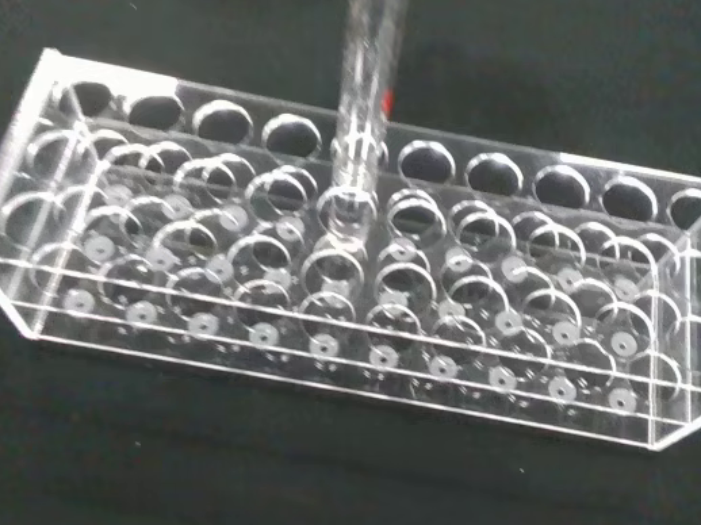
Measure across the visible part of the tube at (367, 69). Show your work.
Actual size ≈ 1.6 cm
Endpoints: (342, 68), (395, 72)
Size in pixels = sqrt((395 - 342)^2 + (72 - 68)^2) = 53 px
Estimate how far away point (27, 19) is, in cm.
38.5
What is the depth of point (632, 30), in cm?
42.4
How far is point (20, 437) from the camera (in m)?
0.303
